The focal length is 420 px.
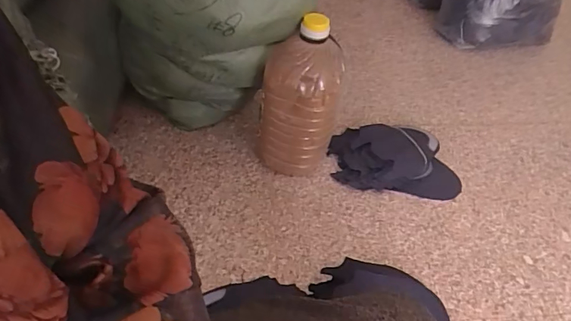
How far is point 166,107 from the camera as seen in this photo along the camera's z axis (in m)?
1.176

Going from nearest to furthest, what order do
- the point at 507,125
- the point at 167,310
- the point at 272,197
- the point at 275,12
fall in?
the point at 167,310 → the point at 275,12 → the point at 272,197 → the point at 507,125

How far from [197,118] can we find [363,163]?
471 mm

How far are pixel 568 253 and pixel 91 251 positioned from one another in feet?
3.373

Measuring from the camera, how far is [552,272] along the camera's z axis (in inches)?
36.48

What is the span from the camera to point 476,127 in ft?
3.841

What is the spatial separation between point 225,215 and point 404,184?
0.444 metres

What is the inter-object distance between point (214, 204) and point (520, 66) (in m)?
1.027

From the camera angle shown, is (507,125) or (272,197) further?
(507,125)

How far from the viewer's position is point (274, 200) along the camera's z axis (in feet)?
3.404

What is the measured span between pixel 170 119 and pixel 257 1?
53.4 cm

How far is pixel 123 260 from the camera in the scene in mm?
319

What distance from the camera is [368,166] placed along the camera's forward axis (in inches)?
41.54

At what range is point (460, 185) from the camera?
3.479ft

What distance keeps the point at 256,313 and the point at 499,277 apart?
2.262ft

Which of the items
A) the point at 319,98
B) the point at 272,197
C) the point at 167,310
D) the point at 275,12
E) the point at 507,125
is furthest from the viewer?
the point at 507,125

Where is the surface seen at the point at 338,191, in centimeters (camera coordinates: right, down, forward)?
(13.2, 7.6, 104.7)

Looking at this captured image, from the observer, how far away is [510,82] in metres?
1.278

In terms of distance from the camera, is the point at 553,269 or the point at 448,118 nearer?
the point at 553,269

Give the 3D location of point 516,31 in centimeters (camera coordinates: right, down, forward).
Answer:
(70.6, -39.5, 129.8)

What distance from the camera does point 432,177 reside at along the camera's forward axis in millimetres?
1065

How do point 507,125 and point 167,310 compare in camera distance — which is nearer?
point 167,310

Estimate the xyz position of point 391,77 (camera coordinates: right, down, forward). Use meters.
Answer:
(0.315, -0.247, 1.265)
